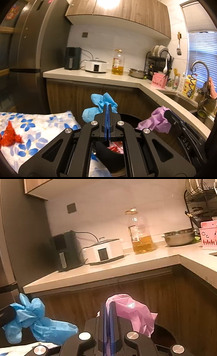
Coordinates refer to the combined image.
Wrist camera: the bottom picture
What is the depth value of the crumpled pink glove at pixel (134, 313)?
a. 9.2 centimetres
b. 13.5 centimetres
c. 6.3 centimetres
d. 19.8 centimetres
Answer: b. 13.5 centimetres
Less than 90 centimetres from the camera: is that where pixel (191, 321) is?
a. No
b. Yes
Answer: b. Yes
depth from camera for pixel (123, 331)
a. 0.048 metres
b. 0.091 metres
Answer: b. 0.091 metres
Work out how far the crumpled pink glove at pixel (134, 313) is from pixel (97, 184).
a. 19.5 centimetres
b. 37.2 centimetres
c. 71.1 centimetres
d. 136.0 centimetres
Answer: d. 136.0 centimetres
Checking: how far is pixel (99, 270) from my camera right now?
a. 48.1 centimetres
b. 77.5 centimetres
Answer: b. 77.5 centimetres
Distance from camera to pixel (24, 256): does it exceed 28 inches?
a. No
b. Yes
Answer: b. Yes
